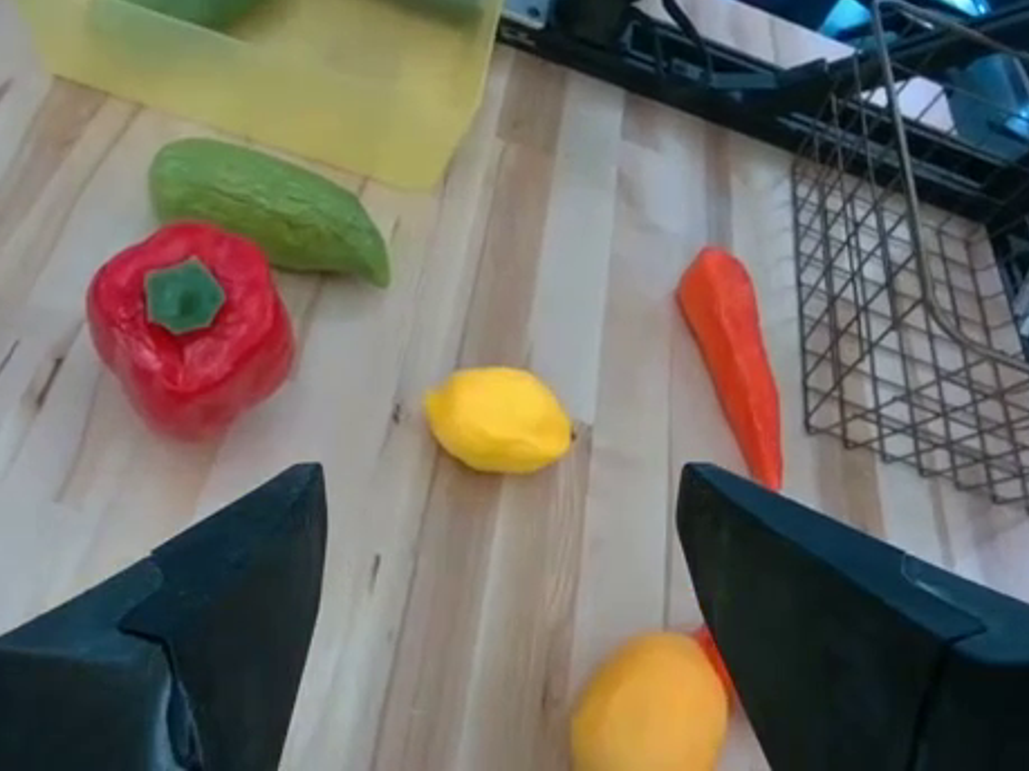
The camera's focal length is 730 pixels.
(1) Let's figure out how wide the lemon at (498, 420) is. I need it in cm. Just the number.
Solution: 6.4
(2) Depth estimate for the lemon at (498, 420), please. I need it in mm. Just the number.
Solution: 323
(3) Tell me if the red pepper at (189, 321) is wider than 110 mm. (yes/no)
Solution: no
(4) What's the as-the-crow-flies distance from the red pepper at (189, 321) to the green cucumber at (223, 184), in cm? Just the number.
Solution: 10.6
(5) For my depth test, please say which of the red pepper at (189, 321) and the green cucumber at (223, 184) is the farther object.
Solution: green cucumber
